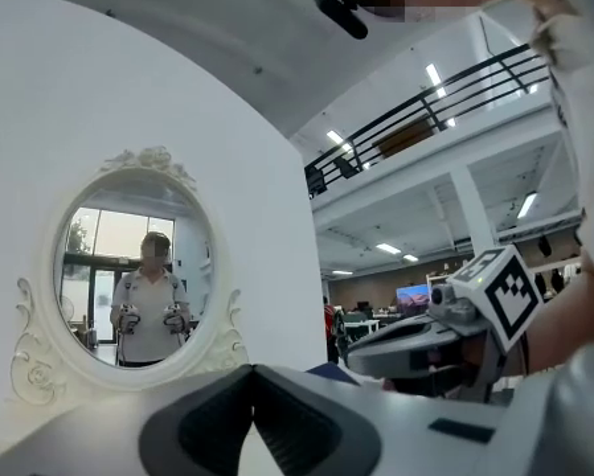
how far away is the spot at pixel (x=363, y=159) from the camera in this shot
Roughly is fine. 321 centimetres.
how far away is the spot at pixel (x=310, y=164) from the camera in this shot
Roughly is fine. 373 centimetres.
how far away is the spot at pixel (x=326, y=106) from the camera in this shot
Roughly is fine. 418 centimetres.
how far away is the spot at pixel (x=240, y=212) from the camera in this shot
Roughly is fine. 71 centimetres.
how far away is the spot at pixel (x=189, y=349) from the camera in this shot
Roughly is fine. 43 centimetres.
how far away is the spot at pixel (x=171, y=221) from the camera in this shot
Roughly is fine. 52 centimetres.
